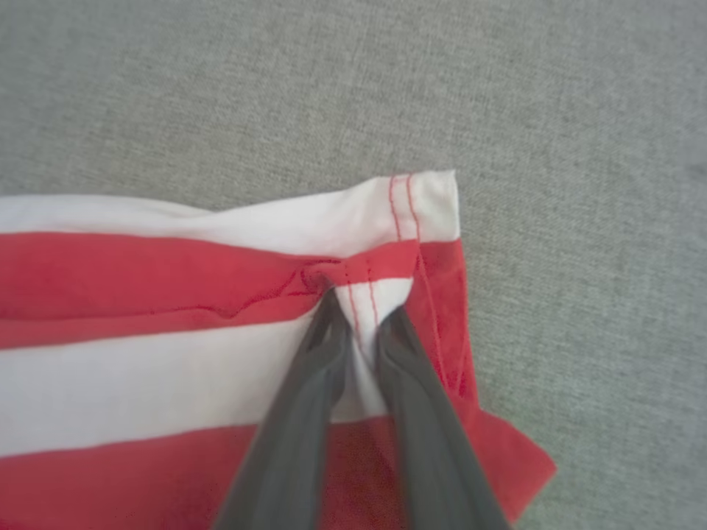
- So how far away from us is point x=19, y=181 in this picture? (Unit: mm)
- Looks like 105mm.
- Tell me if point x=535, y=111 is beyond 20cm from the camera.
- no
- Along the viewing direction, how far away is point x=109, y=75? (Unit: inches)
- It's roughly 4.3in from the lens.
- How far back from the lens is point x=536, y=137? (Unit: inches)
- Estimated at 4.3in.
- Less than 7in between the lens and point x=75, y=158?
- yes
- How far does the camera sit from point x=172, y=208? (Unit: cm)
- Depth: 10.2cm.
